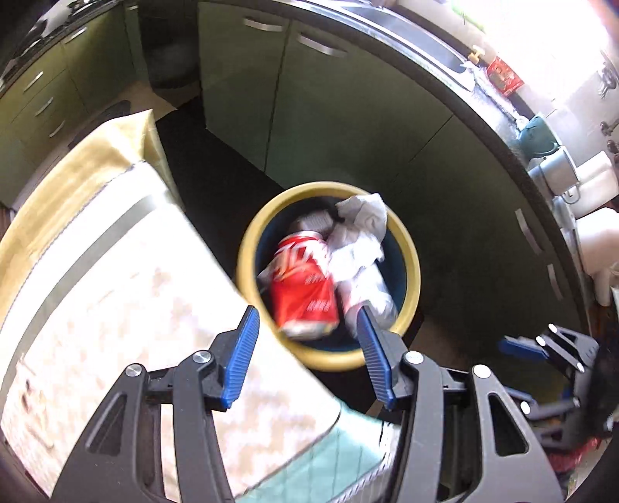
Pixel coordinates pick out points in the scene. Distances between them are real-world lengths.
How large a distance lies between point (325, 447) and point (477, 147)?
1.695 ft

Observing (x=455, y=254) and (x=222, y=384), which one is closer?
(x=222, y=384)

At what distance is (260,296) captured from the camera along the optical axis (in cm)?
27.3

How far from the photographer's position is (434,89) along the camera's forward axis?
302mm

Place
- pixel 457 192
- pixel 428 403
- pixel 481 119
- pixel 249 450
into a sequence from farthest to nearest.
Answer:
pixel 457 192 > pixel 481 119 > pixel 249 450 > pixel 428 403

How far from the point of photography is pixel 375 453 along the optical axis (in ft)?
0.57

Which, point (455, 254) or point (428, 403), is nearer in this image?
point (428, 403)

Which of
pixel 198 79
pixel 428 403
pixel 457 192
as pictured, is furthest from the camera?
pixel 198 79

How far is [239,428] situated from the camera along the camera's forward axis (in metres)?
0.16

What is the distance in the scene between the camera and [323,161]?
67.1 cm

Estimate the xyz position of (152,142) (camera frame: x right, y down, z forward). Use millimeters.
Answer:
(-239, -170, 280)

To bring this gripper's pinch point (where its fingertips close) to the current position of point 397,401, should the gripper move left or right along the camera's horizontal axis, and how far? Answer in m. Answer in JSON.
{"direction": "right", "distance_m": 0.030}

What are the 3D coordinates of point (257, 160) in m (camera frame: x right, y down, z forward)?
(-0.203, -0.380, 0.903)

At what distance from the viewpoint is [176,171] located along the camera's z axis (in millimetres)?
911

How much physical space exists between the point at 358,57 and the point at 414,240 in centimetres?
51.9

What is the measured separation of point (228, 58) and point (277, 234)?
0.65 m

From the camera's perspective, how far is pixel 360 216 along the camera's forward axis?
325 mm

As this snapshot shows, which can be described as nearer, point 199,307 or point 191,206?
point 199,307

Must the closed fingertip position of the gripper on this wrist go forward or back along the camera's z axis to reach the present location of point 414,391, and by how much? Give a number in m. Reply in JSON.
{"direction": "back", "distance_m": 0.068}

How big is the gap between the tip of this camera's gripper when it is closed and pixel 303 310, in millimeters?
103

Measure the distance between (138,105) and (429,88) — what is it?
1.58 metres

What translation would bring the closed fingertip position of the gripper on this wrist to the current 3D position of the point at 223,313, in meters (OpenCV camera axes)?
(-0.072, 0.017, 0.060)

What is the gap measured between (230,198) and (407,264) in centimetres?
80.2

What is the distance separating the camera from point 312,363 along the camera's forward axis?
236mm

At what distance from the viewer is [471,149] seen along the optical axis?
0.34 m

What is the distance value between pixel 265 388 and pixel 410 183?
0.53 metres

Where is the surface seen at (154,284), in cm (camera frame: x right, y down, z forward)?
(-13.7, 2.7, 18.1)
